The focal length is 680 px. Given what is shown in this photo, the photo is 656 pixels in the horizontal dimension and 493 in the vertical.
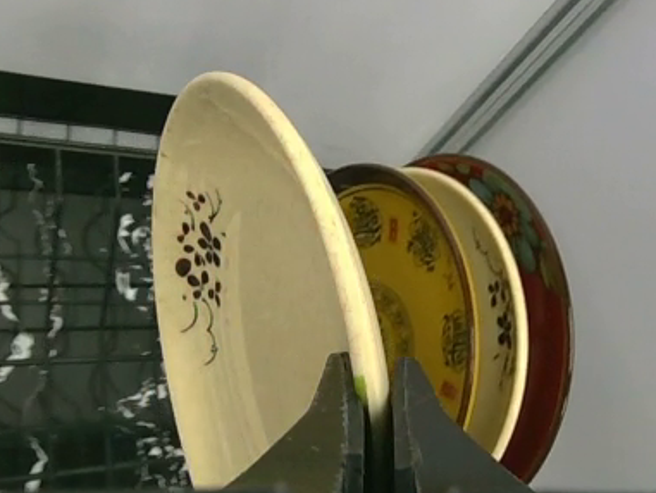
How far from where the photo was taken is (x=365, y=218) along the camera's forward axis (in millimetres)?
293

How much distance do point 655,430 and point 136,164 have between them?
47.2cm

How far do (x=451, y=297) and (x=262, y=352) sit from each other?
0.078 m

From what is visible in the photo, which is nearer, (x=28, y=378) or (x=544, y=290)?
(x=544, y=290)

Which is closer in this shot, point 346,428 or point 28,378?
point 346,428

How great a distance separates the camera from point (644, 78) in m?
0.487

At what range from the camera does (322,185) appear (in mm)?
133

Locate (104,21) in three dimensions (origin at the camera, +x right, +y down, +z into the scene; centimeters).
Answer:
(-15.4, -15.5, 48.8)

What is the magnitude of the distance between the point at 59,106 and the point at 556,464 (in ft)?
1.613

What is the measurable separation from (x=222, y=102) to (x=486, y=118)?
0.490 metres

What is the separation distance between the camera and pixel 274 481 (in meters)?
0.079

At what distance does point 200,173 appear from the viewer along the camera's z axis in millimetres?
207

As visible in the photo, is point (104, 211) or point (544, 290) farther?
point (104, 211)

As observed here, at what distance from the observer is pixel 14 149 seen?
564 mm

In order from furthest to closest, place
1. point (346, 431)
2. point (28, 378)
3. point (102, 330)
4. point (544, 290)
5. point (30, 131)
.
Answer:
point (30, 131) > point (102, 330) > point (28, 378) > point (544, 290) > point (346, 431)

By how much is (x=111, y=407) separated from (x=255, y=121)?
0.391 metres

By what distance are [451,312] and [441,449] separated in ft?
0.528

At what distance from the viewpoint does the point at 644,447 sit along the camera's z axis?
18.47 inches

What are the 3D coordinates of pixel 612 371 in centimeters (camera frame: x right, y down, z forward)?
(21.9, 9.6, 49.9)

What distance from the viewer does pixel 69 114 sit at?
0.555m

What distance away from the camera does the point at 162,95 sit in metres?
0.559

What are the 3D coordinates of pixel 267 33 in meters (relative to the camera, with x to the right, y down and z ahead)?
(-0.044, -0.160, 0.522)

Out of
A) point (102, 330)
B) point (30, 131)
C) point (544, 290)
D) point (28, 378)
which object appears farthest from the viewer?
point (30, 131)
